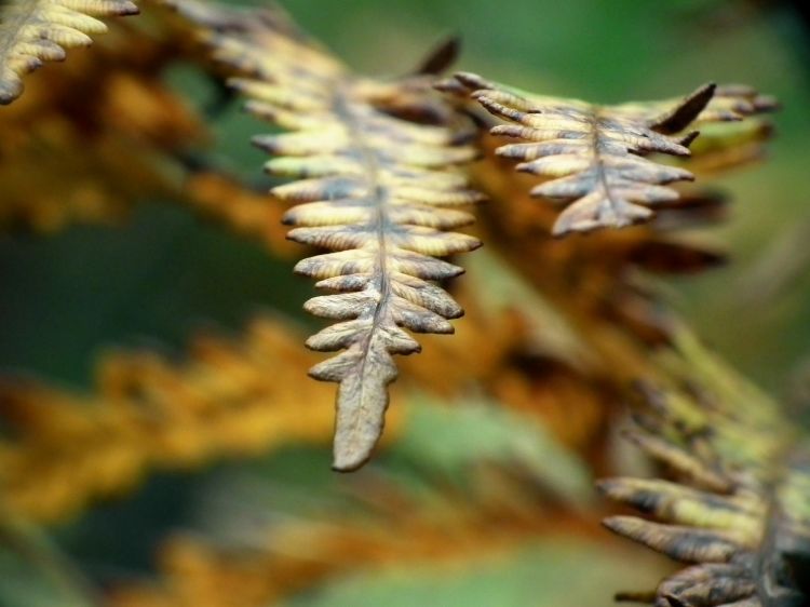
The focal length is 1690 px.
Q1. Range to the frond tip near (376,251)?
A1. The frond tip near (376,251) has a depth from the camera of 0.22 metres.

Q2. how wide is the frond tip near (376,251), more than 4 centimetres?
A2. no

